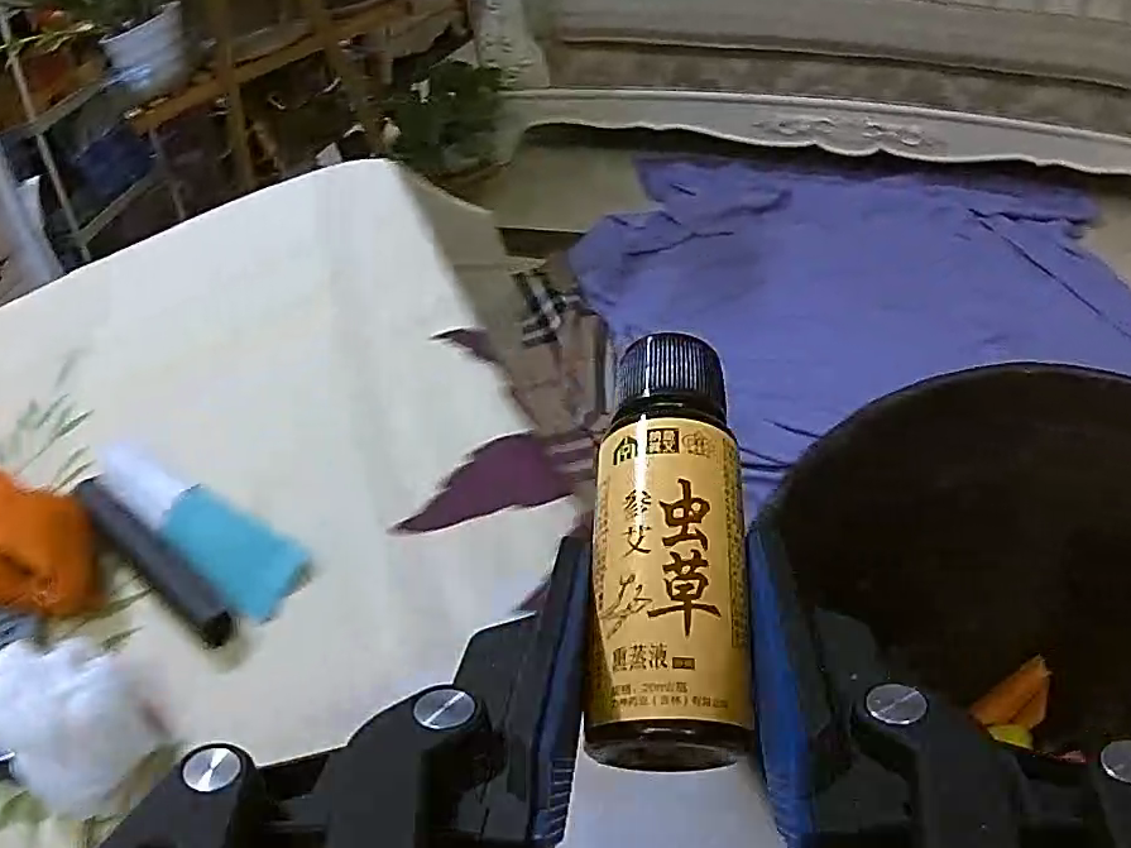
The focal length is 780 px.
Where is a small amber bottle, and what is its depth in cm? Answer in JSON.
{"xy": [666, 679], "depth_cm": 9.4}
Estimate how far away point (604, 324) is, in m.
1.264
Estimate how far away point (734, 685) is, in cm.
9.6
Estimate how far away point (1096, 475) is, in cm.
32.0
